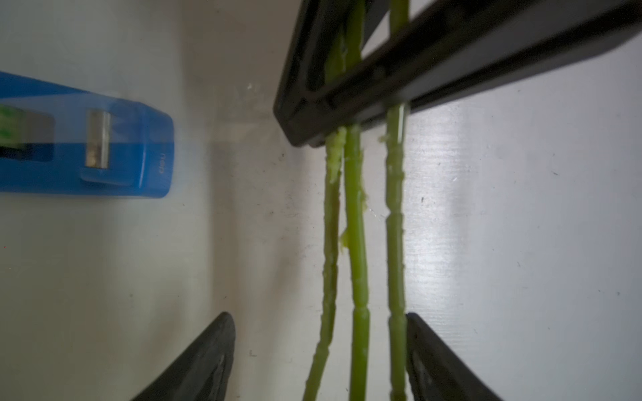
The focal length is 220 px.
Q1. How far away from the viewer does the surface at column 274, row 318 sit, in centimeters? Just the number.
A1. 15.6

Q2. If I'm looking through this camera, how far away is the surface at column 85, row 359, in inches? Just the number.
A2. 5.8

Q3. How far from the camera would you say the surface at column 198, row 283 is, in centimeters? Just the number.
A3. 15.1

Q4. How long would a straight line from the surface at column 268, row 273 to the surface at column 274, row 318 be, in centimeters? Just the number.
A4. 3.1

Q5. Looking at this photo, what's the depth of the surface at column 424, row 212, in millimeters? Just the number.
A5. 164

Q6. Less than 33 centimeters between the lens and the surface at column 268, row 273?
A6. yep

